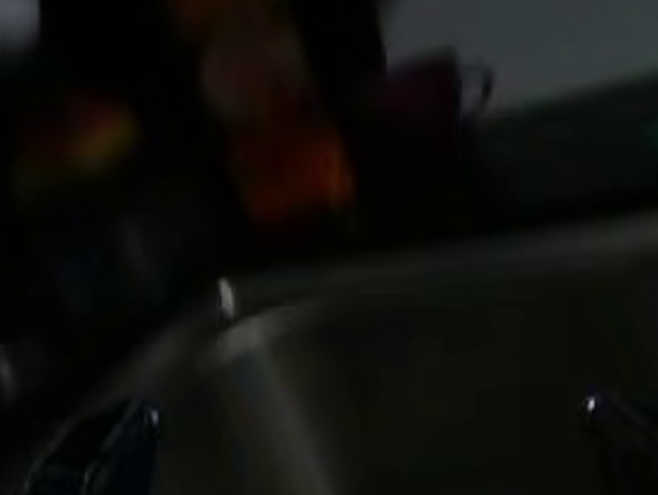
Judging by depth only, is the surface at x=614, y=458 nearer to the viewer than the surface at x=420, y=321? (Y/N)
Y
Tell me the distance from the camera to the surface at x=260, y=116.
28.2 inches
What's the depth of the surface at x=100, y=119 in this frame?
26.0 inches
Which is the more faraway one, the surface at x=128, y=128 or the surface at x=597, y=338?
the surface at x=128, y=128
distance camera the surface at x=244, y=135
28.3 inches
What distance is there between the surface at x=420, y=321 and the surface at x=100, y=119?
10.4 inches
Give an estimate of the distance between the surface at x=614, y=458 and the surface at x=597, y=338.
17.9 inches
